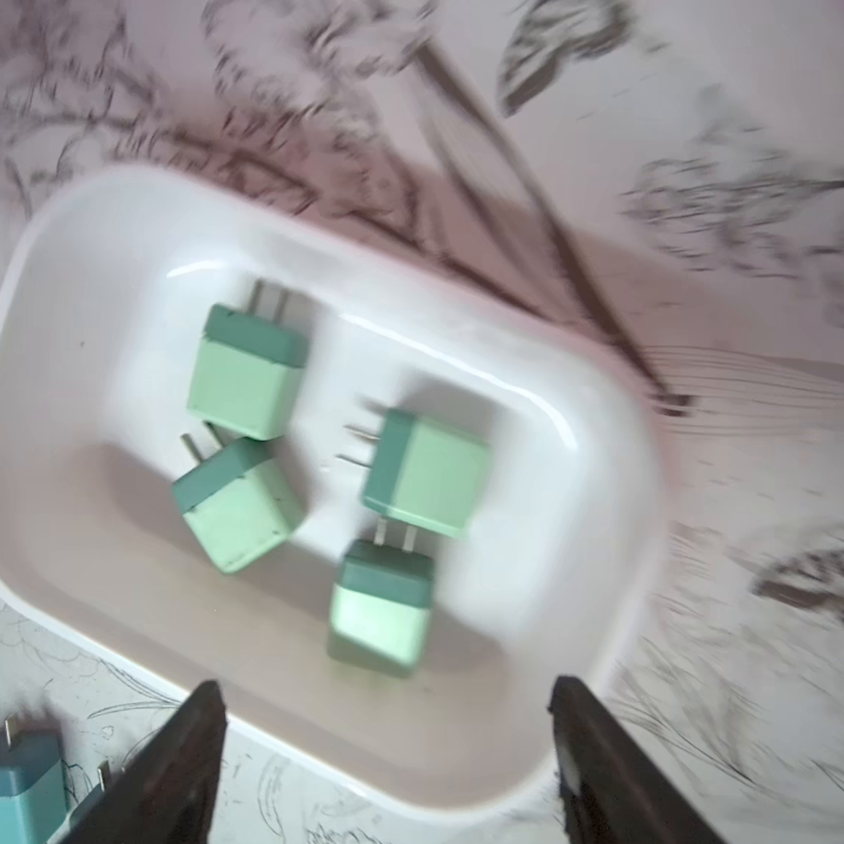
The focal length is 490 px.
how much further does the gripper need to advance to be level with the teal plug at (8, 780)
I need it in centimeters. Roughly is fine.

8 cm

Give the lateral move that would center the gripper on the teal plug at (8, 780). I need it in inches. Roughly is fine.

Left: 7 in

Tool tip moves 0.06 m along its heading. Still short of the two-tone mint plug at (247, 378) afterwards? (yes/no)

Yes

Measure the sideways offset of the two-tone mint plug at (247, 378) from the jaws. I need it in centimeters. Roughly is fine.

Left: 6 cm

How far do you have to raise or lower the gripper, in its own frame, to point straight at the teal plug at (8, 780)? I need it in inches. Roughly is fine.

Down: 6 in

